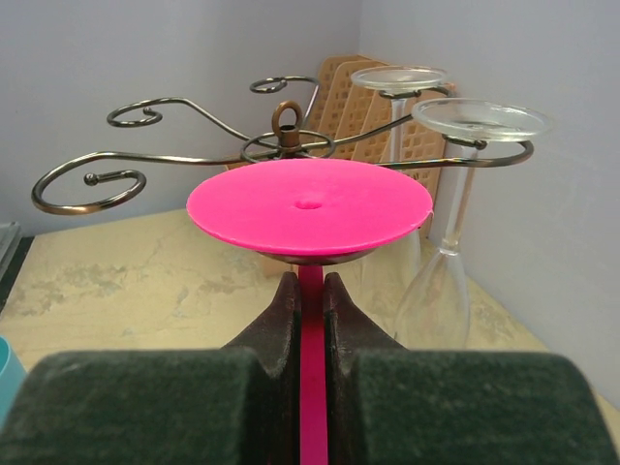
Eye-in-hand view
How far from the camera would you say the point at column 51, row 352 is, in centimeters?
50.3 cm

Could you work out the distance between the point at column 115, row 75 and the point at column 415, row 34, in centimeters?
54.3 cm

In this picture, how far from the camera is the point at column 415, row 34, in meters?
0.650 m

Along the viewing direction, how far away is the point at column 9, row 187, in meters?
0.724 m

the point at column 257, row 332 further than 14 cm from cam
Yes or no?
no

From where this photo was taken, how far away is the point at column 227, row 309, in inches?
22.3 in

